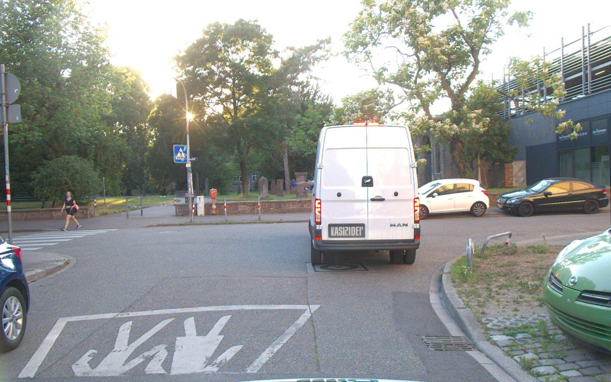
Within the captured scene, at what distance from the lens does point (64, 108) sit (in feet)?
89.4

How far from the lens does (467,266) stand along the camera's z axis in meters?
7.74

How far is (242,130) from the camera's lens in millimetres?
39890

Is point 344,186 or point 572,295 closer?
point 572,295

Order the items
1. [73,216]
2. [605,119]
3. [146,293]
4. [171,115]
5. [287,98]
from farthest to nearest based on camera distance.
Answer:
[287,98] → [171,115] → [605,119] → [73,216] → [146,293]

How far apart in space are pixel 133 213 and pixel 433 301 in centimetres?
2480

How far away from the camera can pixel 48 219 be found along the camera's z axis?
2572 cm

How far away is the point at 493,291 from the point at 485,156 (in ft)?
104

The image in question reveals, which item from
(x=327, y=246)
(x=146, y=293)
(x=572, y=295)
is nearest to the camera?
(x=572, y=295)

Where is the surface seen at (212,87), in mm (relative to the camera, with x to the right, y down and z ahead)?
(-7895, -7689, 41343)

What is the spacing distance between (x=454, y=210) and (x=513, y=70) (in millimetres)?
8948

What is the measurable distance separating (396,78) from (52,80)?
71.1ft

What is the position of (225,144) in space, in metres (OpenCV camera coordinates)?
(-6.81, -3.31, 41.30)

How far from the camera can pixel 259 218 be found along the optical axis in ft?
74.4

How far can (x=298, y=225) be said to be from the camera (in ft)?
64.1

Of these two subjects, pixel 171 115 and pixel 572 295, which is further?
pixel 171 115

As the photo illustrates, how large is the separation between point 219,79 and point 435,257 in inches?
1291

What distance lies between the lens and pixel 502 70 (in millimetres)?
25025

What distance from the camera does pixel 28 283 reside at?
17.8 feet

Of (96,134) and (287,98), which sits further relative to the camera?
(287,98)

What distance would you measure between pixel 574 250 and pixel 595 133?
2849cm

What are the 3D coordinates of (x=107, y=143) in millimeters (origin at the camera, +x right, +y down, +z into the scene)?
(-14378, -2964, 36298)

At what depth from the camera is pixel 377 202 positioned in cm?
906
